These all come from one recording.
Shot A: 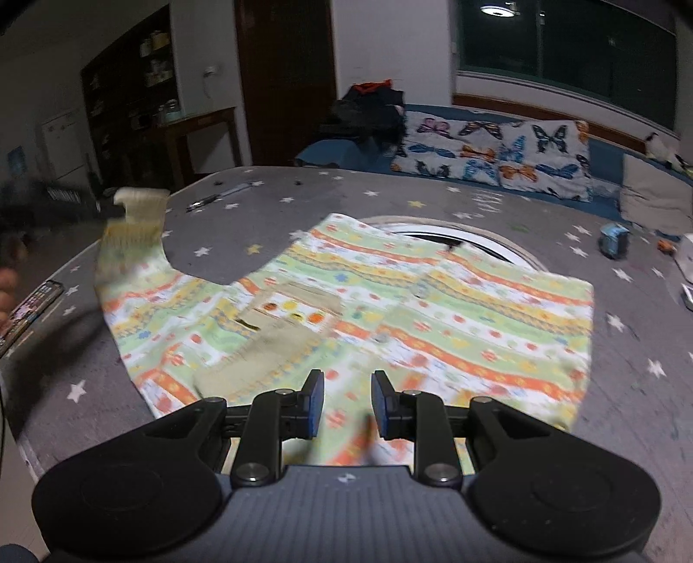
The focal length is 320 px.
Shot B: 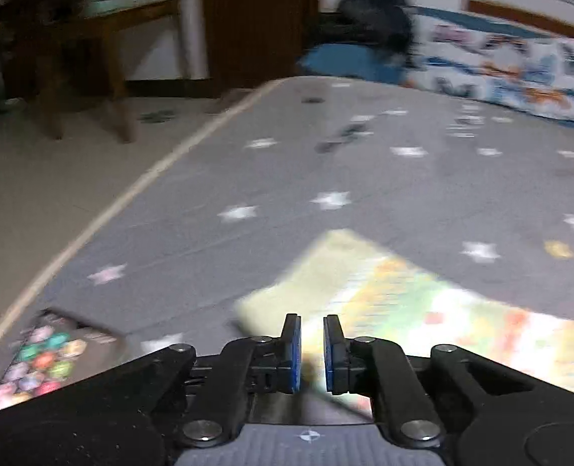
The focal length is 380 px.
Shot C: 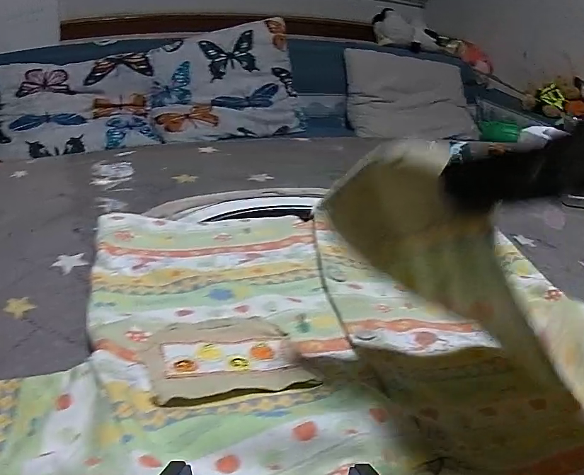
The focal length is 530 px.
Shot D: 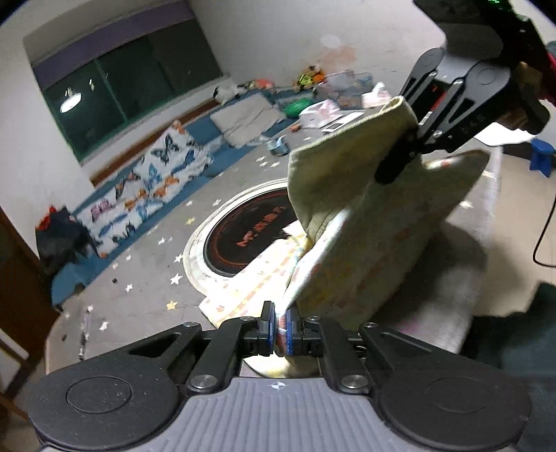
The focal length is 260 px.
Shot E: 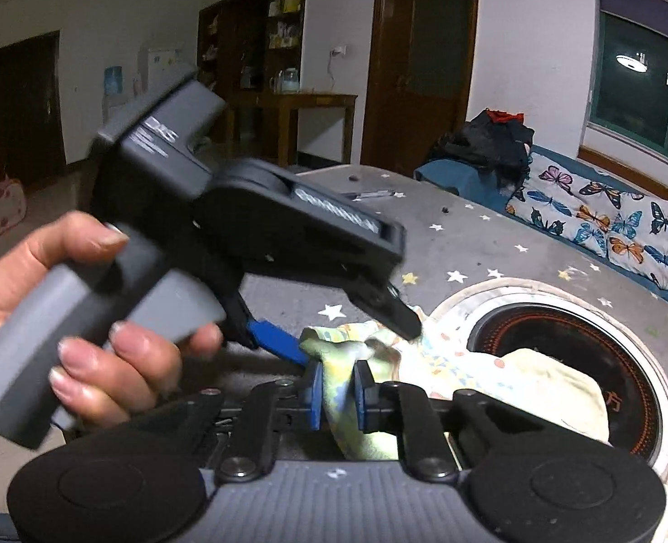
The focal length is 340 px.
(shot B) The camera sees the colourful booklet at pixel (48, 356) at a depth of 180 mm.
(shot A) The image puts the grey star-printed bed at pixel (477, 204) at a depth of 473 mm.
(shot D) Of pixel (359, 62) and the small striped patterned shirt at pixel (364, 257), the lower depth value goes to the small striped patterned shirt at pixel (364, 257).
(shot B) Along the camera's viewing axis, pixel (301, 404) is 170 mm out.
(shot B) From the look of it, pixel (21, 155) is 2057 mm from the camera.
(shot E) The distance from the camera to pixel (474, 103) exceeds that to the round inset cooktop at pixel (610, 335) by 1587 mm.
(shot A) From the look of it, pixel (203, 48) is 1974 mm from the camera.
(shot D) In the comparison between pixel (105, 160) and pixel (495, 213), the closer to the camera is pixel (495, 213).
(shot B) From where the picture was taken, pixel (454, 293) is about 213 mm away.
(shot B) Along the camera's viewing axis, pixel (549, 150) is 381 mm out.
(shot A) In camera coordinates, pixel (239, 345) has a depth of 240 mm.
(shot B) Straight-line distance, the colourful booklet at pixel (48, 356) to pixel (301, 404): 149 mm.
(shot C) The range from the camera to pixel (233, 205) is 468 mm.
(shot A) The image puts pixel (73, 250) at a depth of 2103 mm.
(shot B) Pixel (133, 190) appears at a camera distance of 330 mm.
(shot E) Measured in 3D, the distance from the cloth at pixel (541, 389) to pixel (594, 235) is 1600 mm.
